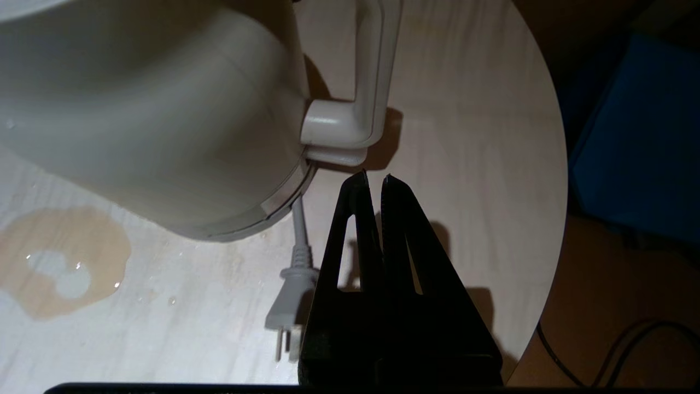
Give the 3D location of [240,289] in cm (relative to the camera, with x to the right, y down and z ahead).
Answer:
(-7.5, 6.1, 24.2)

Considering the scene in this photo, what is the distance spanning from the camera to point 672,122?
466 mm

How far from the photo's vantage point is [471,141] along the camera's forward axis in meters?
0.271

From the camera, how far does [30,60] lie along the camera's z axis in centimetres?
8.6

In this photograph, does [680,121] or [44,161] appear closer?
[44,161]

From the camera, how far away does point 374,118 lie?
175 mm

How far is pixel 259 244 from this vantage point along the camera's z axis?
0.821ft

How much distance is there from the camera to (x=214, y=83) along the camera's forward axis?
12.1 centimetres

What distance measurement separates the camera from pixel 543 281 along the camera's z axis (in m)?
0.238

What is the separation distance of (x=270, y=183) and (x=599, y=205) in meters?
0.510

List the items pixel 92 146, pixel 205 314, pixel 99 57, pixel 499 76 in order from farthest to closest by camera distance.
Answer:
pixel 499 76, pixel 205 314, pixel 92 146, pixel 99 57

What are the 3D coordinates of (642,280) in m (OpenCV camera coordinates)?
(0.452, 0.124, 0.537)

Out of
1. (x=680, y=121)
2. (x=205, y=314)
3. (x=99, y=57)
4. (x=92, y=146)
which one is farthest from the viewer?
(x=680, y=121)

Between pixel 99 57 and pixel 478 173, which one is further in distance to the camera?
pixel 478 173

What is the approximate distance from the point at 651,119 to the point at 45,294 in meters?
0.671

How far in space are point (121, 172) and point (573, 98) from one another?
598mm

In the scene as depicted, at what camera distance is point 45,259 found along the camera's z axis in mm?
249

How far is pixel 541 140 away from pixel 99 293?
1.115ft

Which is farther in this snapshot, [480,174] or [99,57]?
[480,174]

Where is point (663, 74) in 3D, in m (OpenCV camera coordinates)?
(0.410, -0.164, 0.455)

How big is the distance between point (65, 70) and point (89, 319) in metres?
0.212

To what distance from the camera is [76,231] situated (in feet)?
0.836

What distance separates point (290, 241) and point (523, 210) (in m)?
0.168
